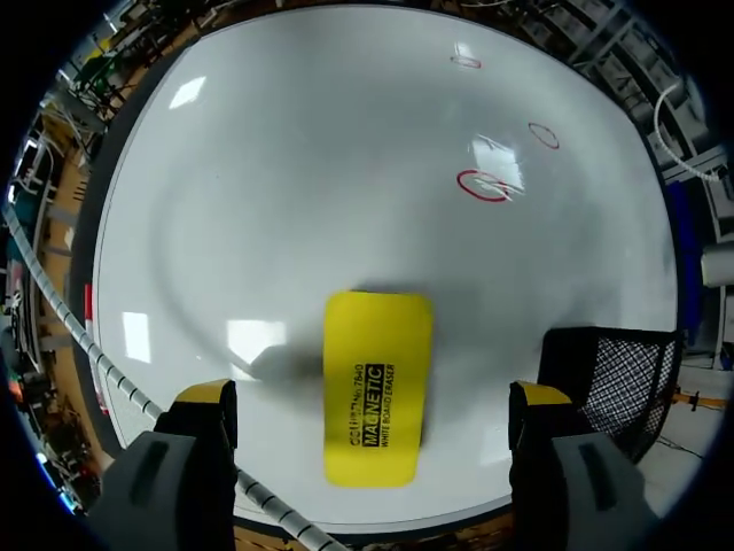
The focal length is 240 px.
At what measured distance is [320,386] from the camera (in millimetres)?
126

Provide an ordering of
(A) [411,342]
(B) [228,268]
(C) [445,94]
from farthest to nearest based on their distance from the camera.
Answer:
(C) [445,94], (B) [228,268], (A) [411,342]

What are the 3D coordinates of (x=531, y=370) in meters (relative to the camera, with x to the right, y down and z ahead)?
(0.111, 0.062, 0.135)

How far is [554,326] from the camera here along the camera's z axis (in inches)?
5.45

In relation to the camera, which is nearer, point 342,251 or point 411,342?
point 411,342

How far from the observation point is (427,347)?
0.106 m

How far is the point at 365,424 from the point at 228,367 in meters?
0.089

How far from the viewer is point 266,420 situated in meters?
0.122

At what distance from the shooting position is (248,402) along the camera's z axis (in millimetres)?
122

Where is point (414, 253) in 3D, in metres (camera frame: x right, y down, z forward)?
(0.024, -0.016, 0.136)

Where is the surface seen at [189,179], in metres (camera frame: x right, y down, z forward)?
(-0.137, -0.076, 0.131)

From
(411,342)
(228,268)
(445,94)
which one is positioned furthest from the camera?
(445,94)

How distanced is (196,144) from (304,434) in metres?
0.229

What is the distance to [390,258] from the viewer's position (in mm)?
135

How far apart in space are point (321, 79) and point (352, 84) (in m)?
0.027

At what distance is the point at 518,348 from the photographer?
0.135 meters

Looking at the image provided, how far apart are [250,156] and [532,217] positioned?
0.204 metres

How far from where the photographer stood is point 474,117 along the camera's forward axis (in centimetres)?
14.8

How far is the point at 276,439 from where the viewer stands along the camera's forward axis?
121 millimetres

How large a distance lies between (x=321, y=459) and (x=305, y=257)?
12.8cm

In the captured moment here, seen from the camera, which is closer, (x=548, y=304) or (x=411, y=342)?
(x=411, y=342)

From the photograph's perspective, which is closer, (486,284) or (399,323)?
(399,323)

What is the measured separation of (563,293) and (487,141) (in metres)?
0.128
